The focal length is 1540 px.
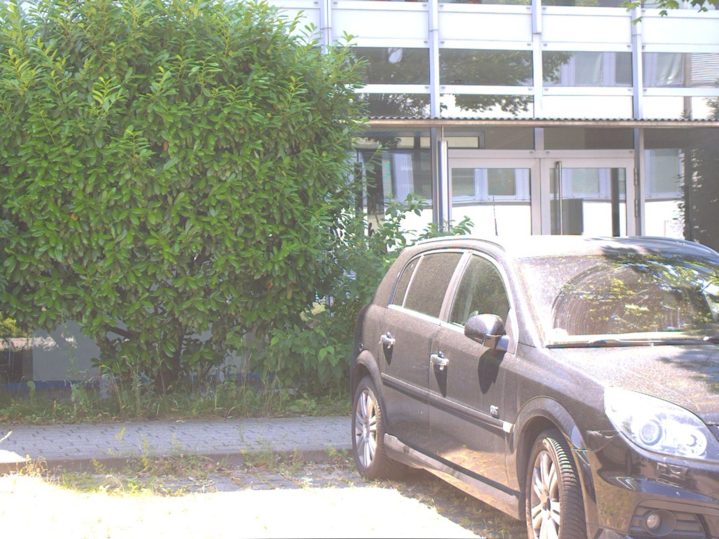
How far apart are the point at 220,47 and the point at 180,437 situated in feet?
10.2

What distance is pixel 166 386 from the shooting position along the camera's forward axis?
13.0m

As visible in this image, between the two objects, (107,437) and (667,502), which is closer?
(667,502)

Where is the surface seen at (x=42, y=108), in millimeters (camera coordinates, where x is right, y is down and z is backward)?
(-2339, -1180, -11341)

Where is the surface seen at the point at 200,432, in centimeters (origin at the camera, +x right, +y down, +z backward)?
(-115, 117, -1117)

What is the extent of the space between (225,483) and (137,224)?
2.73 metres

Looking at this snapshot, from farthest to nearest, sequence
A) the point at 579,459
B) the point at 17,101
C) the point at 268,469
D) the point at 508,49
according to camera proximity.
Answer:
1. the point at 508,49
2. the point at 17,101
3. the point at 268,469
4. the point at 579,459

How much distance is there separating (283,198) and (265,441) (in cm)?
217

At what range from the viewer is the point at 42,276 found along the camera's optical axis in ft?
38.3

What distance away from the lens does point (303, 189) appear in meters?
12.1

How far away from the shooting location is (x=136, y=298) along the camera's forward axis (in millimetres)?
12176

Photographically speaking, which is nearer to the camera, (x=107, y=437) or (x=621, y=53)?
(x=107, y=437)

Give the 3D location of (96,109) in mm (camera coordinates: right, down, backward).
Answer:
(-1978, -1193, -11588)

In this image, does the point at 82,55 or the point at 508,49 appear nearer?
the point at 82,55

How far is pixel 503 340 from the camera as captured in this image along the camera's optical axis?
7284 mm

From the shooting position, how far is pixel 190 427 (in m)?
11.5

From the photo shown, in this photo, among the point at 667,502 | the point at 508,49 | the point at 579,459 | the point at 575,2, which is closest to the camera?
the point at 667,502

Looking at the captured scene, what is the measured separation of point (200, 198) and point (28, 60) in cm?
170

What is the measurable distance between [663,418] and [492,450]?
1.38m

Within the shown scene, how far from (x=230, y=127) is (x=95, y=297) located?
1630 mm

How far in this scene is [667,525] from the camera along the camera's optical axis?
5880mm

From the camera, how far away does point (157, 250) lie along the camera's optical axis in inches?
459

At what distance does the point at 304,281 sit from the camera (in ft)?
39.6
